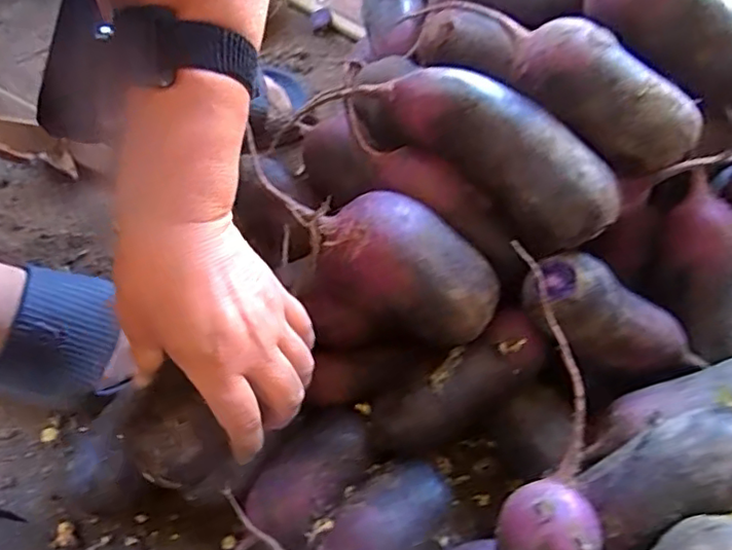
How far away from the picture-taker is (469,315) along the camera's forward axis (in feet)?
1.358

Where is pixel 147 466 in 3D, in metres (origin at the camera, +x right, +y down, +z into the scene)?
(-0.122, 0.106, 0.309)

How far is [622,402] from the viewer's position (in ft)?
1.433

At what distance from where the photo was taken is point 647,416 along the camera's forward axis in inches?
16.61

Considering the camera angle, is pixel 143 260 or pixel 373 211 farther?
pixel 373 211

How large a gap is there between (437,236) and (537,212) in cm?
6.9

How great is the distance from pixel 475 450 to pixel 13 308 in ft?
1.260

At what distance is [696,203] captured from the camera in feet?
1.587

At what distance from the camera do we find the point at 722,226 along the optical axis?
473 mm

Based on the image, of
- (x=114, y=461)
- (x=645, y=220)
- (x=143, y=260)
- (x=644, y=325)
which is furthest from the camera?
(x=645, y=220)

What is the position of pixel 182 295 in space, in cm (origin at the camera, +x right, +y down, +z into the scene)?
(-9.4, 1.1, 29.6)

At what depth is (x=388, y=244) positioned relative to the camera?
39.8 centimetres

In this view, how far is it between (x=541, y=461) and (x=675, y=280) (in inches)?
6.57

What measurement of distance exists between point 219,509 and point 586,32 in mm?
416

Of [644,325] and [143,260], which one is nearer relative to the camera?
[143,260]

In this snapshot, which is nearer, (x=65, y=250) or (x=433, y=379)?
(x=433, y=379)

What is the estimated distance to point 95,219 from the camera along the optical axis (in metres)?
0.576

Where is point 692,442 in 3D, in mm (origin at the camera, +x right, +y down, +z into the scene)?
(180, 97, 359)

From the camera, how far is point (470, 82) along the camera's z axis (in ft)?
1.422

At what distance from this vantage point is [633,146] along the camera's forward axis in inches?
16.76

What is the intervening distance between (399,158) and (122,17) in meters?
0.221

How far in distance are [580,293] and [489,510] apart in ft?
0.599

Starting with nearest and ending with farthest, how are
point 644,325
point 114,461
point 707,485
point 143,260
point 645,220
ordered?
point 143,260 < point 707,485 < point 114,461 < point 644,325 < point 645,220
